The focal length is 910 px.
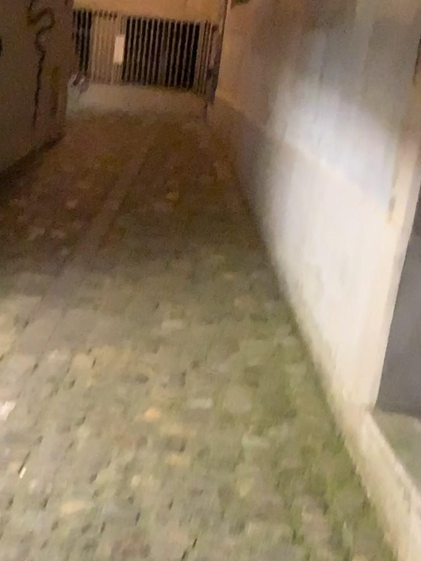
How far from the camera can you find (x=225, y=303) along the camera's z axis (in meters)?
3.56

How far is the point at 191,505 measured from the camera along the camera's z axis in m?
2.20

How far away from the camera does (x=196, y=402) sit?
2722 millimetres

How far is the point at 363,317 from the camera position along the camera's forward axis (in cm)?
250

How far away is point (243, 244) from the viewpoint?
4345mm

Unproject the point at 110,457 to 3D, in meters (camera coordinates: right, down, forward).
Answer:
(-0.26, 0.47, 2.36)

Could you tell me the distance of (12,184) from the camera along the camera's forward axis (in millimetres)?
4854

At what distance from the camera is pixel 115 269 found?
3784 mm

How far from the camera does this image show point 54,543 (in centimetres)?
198

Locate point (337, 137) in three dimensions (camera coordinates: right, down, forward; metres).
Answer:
(0.41, -0.47, 3.01)

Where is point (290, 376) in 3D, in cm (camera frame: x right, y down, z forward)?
(26, 32, 298)

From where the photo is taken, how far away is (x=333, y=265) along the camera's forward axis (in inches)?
113
